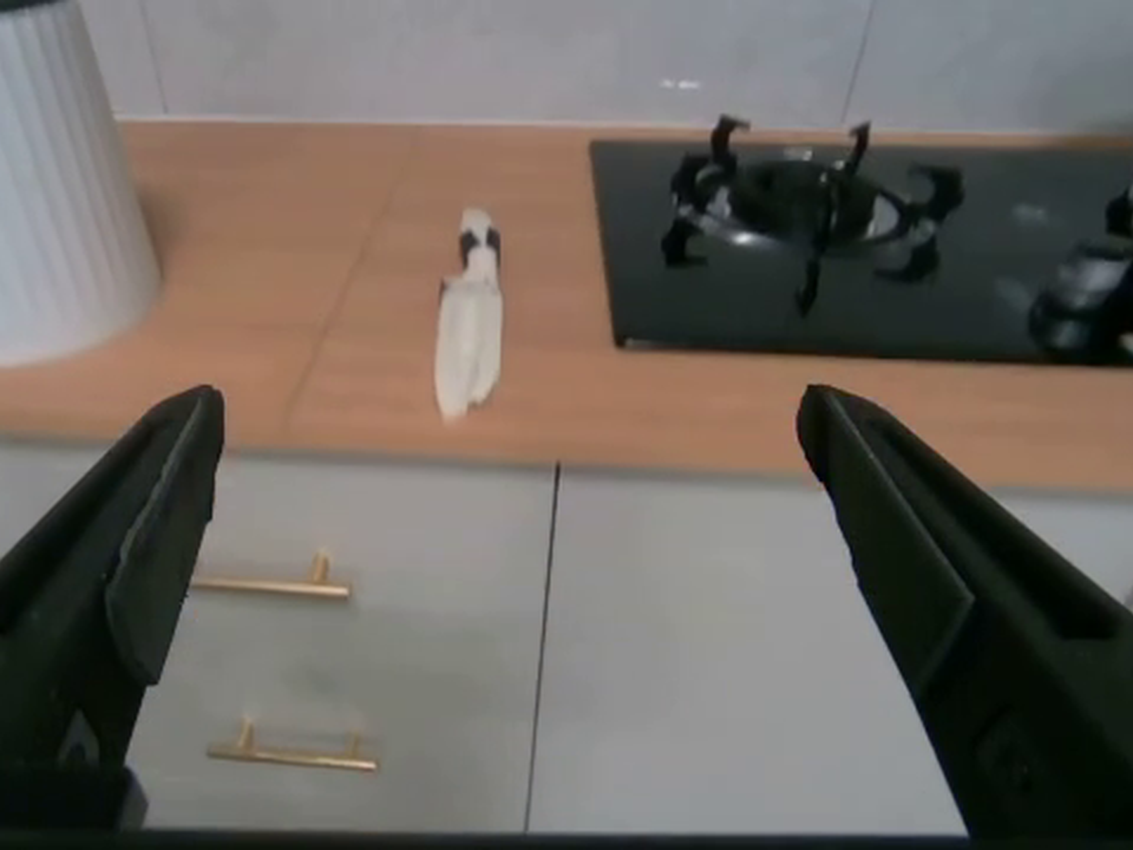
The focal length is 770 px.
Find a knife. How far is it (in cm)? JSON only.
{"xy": [468, 338], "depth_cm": 48.5}
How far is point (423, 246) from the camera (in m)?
0.627
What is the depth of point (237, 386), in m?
0.471
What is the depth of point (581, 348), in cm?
49.7
